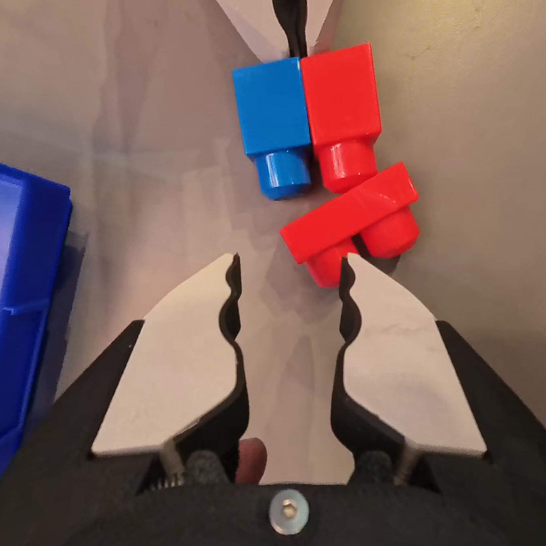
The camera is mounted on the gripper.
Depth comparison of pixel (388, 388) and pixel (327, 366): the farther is pixel (327, 366).
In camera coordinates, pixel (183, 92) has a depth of 19.0 centimetres.
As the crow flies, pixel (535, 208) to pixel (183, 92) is 20.1 centimetres.
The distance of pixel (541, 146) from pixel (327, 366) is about 16.2 centimetres.
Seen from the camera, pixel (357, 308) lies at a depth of 9.4 centimetres.
